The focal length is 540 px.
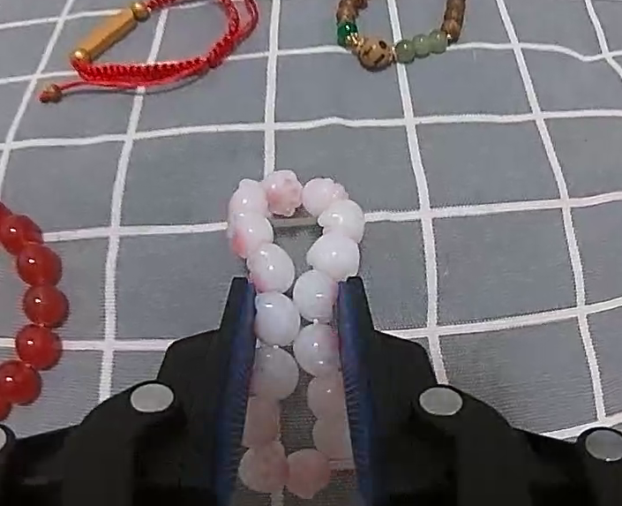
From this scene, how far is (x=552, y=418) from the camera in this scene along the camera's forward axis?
14.5 cm

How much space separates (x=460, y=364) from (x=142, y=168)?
0.12m

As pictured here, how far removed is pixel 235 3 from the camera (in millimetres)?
211

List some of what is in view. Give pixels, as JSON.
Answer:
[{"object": "pale pink bead bracelet", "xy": [297, 286]}, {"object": "brown-and-green bead bracelet", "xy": [397, 16]}, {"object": "red cord bracelet", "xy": [163, 39]}]

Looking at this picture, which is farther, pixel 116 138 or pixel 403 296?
pixel 116 138

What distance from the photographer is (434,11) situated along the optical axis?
0.21m

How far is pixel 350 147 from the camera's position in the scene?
0.18 metres

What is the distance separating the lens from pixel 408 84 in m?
0.19

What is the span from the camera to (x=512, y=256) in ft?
0.54

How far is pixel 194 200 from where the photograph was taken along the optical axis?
0.17m

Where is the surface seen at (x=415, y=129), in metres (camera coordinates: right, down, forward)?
(0.037, -0.042, 0.182)

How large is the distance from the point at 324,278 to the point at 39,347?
0.09 m

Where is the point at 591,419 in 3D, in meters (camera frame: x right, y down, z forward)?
(0.084, 0.053, 0.144)

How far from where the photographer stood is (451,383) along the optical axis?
0.15 meters

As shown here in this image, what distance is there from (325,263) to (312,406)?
33 mm

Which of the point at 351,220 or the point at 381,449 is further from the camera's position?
the point at 351,220

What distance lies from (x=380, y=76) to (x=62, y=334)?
14.3 centimetres
